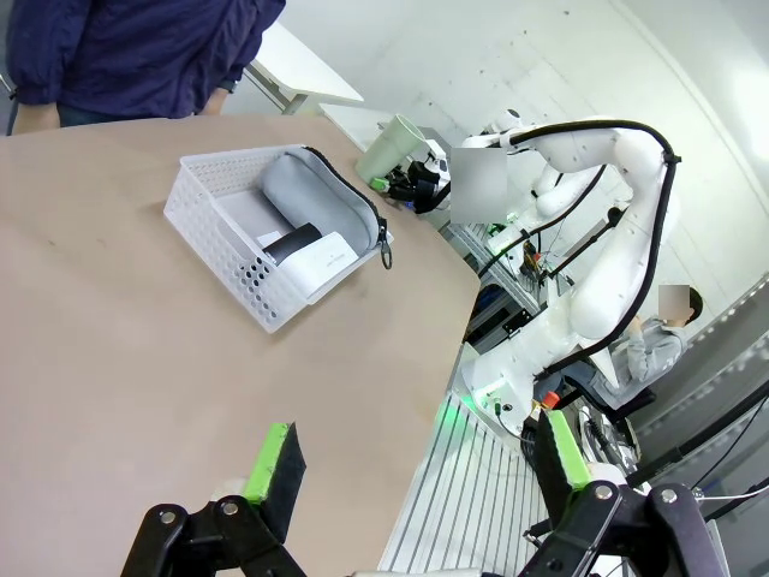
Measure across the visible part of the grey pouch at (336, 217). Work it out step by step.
Real size ~ 24.5 cm
Edge pixels: (276, 160), (389, 268)
Apparent size = sqrt((389 - 276)**2 + (268 - 160)**2) = 156 px
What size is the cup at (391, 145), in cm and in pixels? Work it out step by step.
Real size ~ 16.7 cm
Edge pixels: (361, 177), (412, 125)
Apparent size = sqrt((412 - 361)**2 + (177 - 125)**2) = 73 px
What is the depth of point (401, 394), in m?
0.568
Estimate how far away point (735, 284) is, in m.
2.476
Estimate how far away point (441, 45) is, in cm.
267.6
